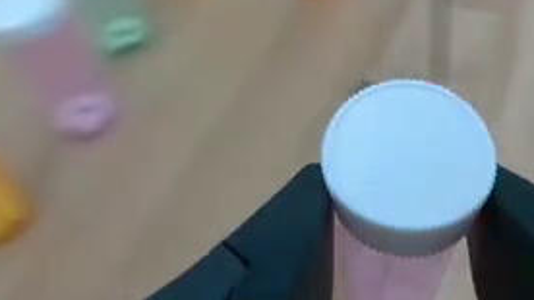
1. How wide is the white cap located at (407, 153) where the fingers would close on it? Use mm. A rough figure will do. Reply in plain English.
Something like 25 millimeters.
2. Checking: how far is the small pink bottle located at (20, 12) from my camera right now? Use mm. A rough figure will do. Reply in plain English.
202 millimeters.
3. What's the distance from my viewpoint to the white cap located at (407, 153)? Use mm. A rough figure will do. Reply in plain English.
It's 93 millimeters away.
